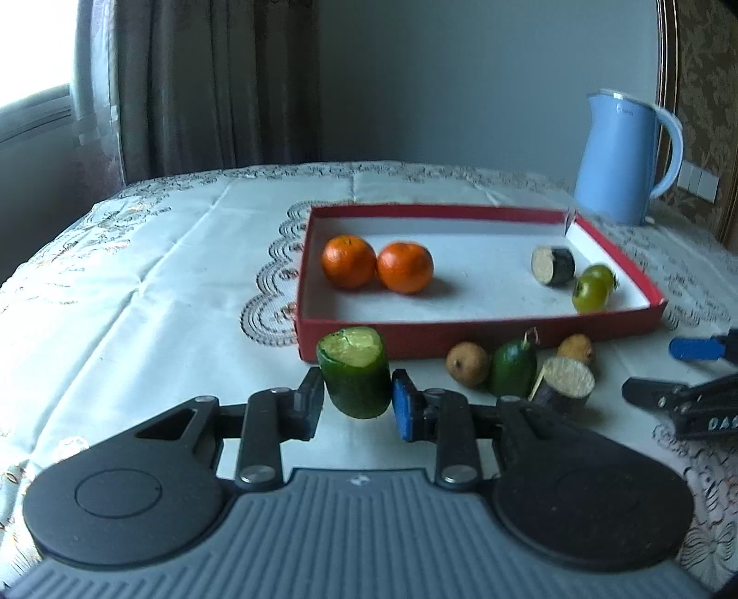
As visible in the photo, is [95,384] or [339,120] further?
[339,120]

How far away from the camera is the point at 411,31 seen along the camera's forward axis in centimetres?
94.1

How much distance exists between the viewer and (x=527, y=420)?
0.081 meters

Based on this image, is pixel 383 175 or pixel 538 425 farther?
pixel 383 175

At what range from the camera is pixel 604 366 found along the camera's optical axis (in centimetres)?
20.2

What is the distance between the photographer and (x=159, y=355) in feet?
0.678

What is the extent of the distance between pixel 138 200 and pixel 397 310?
487mm

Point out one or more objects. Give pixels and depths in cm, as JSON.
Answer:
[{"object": "small green fruit", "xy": [513, 369], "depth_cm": 17.2}, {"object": "dark cut cylinder", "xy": [565, 387], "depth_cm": 15.0}, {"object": "tablecloth", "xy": [162, 286], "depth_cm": 27.5}, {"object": "dark stub", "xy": [554, 265], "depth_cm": 26.7}, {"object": "red tray", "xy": [480, 334], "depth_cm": 19.8}]

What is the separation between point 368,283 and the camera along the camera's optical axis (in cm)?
27.9

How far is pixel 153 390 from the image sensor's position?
0.181 metres

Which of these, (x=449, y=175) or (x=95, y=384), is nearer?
(x=95, y=384)

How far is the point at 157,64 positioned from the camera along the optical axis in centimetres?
53.3

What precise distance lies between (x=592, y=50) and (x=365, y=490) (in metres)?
1.345

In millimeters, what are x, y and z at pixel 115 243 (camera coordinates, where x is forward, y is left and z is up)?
(352, 312, 64)

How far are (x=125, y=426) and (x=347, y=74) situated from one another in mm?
1290

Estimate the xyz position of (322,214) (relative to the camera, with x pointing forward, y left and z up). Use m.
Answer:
(0.340, 0.039, 0.079)

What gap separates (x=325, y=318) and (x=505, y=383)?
0.128m

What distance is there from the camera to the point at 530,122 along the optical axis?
97.5cm
